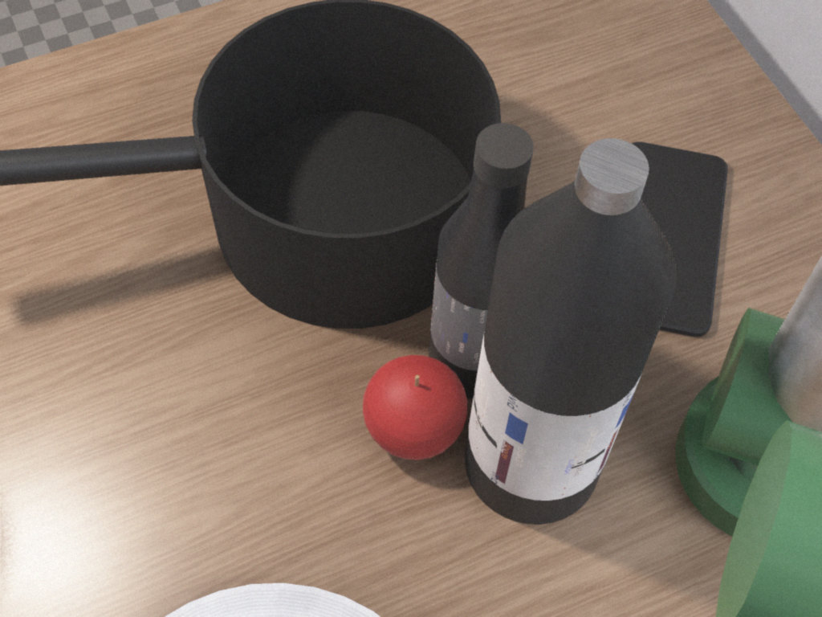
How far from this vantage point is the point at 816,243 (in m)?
0.892

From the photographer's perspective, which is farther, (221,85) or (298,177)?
(298,177)

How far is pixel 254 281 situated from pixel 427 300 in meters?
0.119

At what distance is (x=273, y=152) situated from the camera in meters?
0.915

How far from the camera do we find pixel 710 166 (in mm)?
915

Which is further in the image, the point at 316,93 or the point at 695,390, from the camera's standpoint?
the point at 316,93

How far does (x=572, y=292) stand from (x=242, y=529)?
12.13 inches

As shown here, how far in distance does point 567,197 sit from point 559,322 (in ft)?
0.196

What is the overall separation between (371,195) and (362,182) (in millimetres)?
13

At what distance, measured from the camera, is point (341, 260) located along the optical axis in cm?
76.6

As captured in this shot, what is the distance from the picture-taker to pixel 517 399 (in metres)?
0.646

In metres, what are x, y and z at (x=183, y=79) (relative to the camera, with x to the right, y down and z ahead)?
(-0.177, -0.179, 0.955)

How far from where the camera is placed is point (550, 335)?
0.578 metres

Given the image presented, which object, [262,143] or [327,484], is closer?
[327,484]

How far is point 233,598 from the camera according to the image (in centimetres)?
72.5

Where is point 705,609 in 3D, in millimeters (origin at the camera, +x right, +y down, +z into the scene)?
(180, 184, 749)

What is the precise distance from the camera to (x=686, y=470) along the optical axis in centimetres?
77.3
